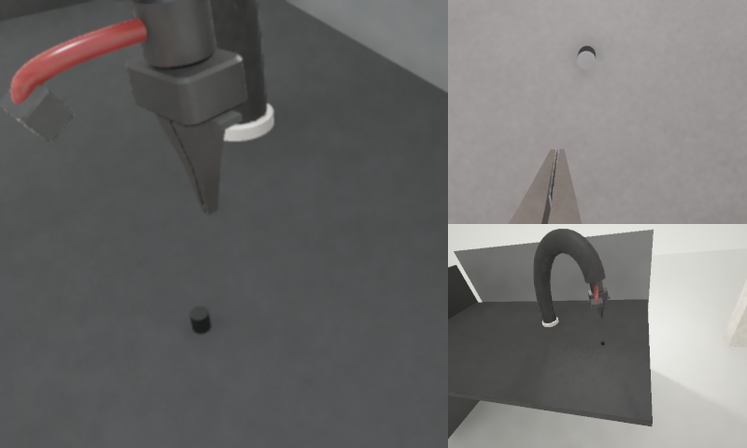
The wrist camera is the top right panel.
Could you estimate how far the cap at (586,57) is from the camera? 21.3 centimetres
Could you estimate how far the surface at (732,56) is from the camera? 23.3 centimetres
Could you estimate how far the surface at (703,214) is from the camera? 34.4 centimetres
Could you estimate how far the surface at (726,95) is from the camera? 25.3 centimetres
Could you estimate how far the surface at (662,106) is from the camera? 25.8 centimetres
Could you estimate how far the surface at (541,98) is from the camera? 25.2 centimetres
